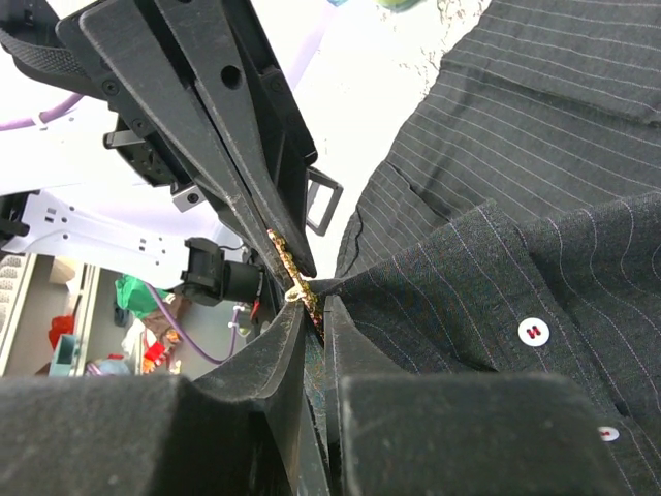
**Question:** how much left or right till im lined up with the garment seen at (497, 219)
**Answer:** Right: 80 millimetres.

**Question:** Estimate how far from the lens the garment seen at (497, 219) is.
**Answer:** About 181 millimetres.

